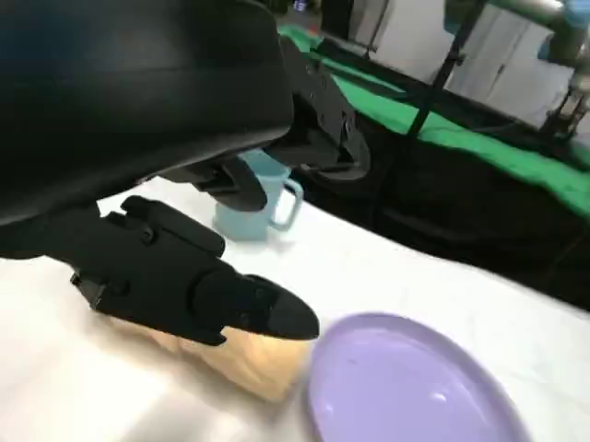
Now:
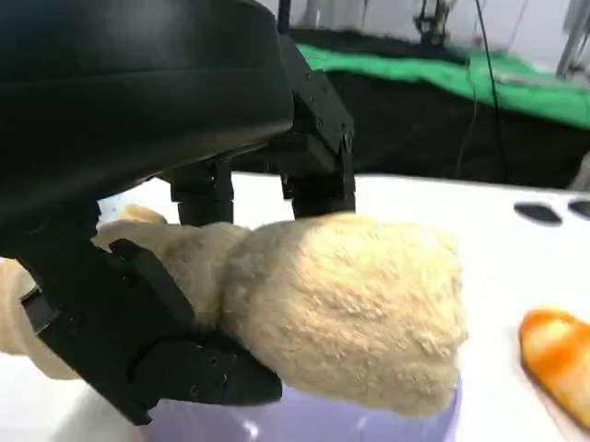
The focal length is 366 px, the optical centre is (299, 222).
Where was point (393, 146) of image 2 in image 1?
[492, 233]
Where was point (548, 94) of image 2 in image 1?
out of view
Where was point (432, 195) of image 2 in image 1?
[527, 306]
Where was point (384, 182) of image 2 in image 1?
[485, 278]
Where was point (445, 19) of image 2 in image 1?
[578, 121]
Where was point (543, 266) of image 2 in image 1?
out of view
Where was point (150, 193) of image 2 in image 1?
[297, 229]
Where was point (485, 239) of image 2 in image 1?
[568, 368]
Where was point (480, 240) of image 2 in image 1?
[564, 368]
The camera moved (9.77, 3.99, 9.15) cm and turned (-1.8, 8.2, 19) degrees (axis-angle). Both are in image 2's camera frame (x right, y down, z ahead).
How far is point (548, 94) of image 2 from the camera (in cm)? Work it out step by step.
Same point in image 1: out of view, so can't triangulate
Depth by eye ≈ 71.5 cm
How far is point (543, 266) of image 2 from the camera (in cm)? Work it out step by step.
Same point in image 1: out of view, so can't triangulate
Depth by eye ≈ 35.1 cm
